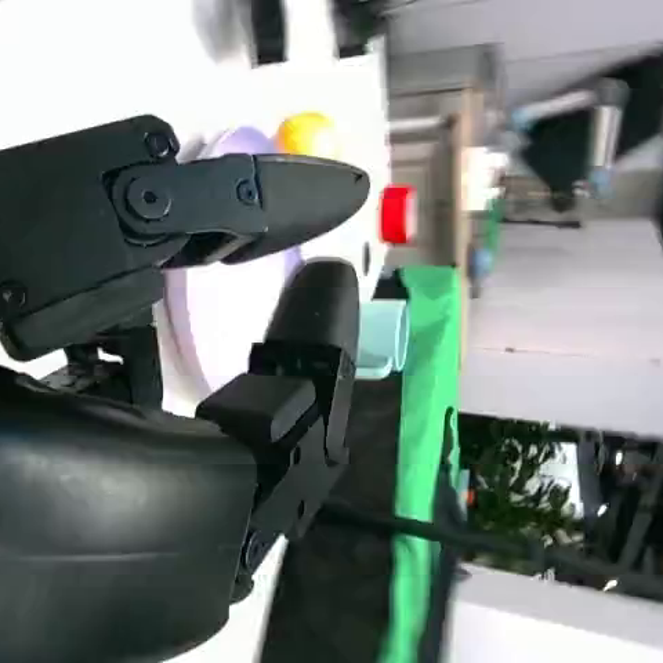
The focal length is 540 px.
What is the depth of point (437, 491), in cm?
116.9
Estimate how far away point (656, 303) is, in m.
2.50
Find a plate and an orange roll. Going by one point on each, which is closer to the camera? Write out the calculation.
Plate: at (216, 299), depth ≈ 37.9 cm
Orange roll: at (303, 134), depth ≈ 45.8 cm
Compare the depths: 37.9 < 45.8
Closer: plate
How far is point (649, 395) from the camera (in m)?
2.38
